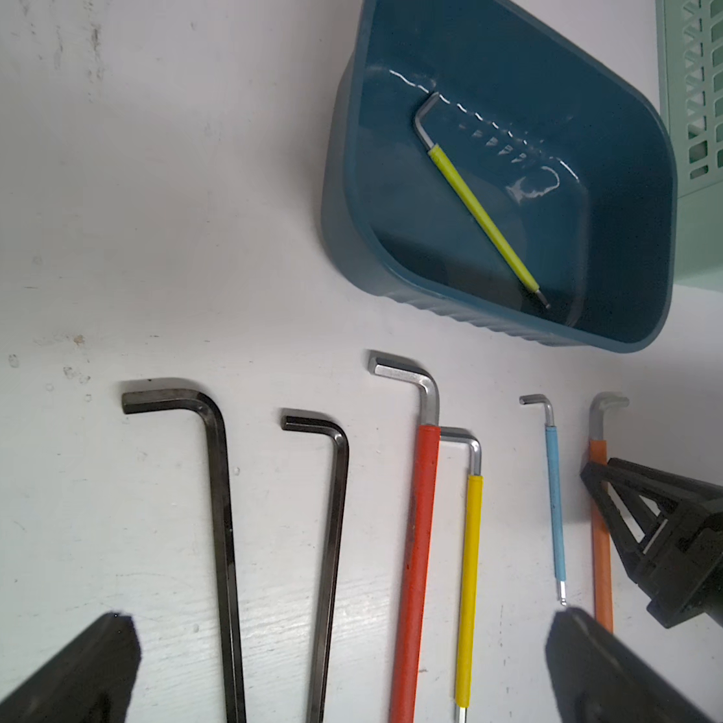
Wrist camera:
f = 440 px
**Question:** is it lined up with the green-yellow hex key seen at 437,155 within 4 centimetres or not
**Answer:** no

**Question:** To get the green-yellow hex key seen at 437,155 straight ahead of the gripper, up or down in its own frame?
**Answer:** up

